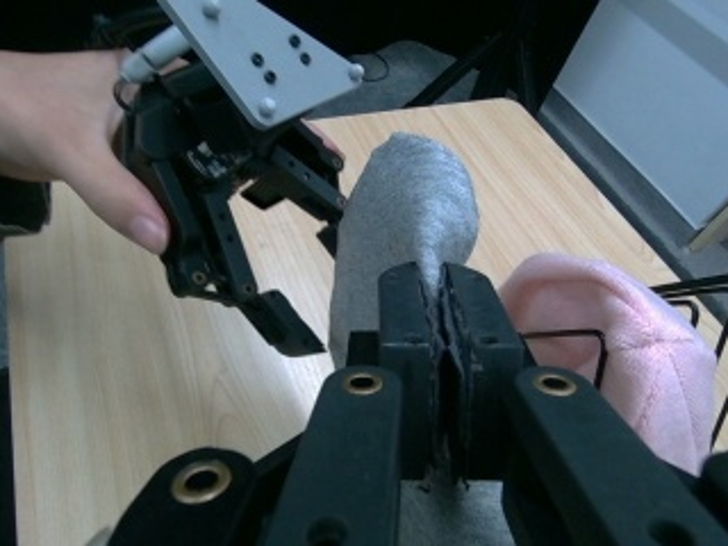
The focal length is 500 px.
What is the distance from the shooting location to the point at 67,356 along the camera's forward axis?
14.36 inches

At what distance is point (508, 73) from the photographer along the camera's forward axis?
152.1 centimetres

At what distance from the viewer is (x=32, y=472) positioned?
317 millimetres

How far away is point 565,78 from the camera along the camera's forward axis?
1681mm

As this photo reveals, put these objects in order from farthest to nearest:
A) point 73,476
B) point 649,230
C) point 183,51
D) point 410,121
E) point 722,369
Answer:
point 649,230 → point 410,121 → point 722,369 → point 73,476 → point 183,51

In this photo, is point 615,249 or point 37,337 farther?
point 615,249

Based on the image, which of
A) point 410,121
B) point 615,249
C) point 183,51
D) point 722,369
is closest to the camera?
point 183,51

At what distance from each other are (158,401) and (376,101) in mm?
1312

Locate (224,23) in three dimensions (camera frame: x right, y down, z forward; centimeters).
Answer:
(-4.8, -8.6, 17.3)

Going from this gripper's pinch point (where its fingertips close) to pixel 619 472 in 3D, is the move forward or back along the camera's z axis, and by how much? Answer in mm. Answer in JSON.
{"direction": "back", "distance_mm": 61}

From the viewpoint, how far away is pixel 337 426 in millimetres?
60

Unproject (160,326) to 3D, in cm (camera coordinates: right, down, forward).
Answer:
(-15.7, 4.1, 38.9)

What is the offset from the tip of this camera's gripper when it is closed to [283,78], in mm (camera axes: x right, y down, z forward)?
(-44, -78, 71)

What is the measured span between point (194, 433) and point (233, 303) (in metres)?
0.15

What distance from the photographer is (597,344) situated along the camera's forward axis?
0.23 m

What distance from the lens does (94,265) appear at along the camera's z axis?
414 millimetres

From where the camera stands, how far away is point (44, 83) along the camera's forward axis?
222 millimetres

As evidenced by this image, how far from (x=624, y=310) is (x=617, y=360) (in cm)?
2.2

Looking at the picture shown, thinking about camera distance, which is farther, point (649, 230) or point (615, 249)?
point (649, 230)

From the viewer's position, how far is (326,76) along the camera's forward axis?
7.60 inches

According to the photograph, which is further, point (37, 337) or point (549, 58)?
point (549, 58)

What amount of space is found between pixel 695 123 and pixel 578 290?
4.643 feet

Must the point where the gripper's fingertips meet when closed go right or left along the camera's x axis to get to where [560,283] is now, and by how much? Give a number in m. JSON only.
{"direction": "right", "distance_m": 0.086}

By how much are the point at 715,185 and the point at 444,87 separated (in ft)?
2.62

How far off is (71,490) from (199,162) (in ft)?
0.77

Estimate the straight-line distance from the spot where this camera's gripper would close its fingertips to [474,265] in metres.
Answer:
0.37

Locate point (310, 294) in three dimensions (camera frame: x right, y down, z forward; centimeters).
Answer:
(-4.5, 1.9, 42.8)
